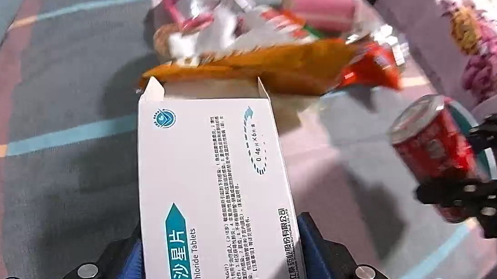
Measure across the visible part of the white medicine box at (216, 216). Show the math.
Physical size: about 6.1 cm
Edges: (140, 225), (294, 208)
Apparent size = sqrt((294 - 140)^2 + (225 - 208)^2) = 155 px
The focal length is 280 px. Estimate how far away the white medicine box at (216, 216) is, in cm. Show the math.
Depth = focal length * physical size / apparent size = 280 * 6.1 / 155 = 11.0 cm
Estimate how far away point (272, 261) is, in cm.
10.0
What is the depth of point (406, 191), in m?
0.236
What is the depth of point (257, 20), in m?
0.266
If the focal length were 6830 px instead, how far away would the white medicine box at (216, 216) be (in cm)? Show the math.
Depth = focal length * physical size / apparent size = 6830 * 6.1 / 155 = 268.8 cm
